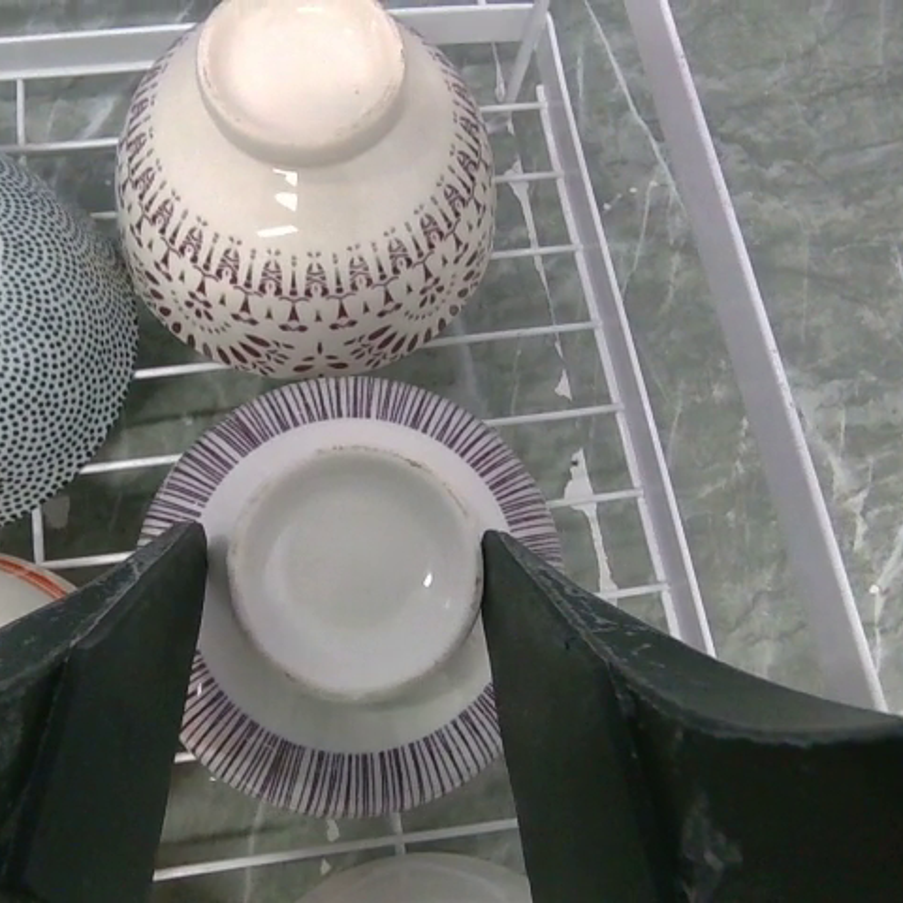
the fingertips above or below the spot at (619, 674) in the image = above
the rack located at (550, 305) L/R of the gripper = right
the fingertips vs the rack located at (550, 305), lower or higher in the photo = lower
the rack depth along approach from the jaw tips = 13.4 cm
